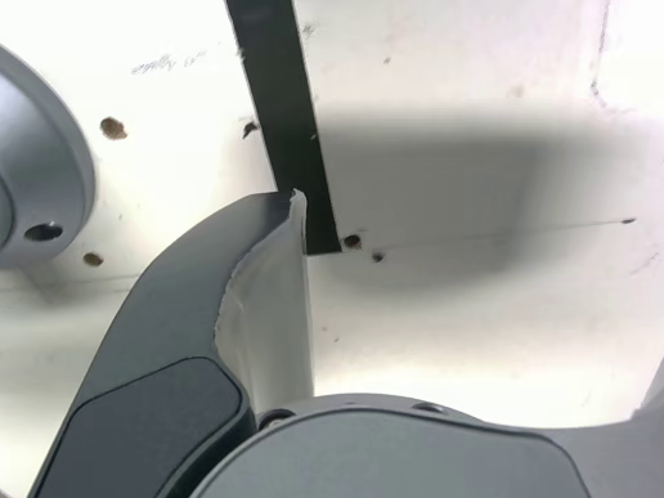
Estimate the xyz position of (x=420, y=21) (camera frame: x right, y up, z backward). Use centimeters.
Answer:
(2.7, 7.0, -15.5)

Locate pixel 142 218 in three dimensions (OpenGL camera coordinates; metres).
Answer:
(-0.079, 0.013, -0.204)

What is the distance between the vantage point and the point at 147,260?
22.0 centimetres

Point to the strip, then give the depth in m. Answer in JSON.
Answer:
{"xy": [276, 76], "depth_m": 0.165}

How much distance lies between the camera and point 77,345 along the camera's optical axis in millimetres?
262

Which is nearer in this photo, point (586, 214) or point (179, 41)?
point (179, 41)

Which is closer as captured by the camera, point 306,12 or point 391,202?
point 306,12

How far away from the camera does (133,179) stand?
191mm

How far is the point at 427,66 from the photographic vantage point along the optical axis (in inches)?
6.48

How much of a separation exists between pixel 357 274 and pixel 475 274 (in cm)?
5.3

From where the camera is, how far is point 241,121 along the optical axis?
176 mm

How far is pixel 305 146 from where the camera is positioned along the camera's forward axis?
0.183 metres

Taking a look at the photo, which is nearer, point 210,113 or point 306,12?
point 306,12

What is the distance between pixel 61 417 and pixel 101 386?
293 mm

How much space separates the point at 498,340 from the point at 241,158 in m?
0.163

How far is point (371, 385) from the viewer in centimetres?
29.0

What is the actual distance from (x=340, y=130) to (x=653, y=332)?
0.195 metres

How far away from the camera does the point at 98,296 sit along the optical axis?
0.775 ft
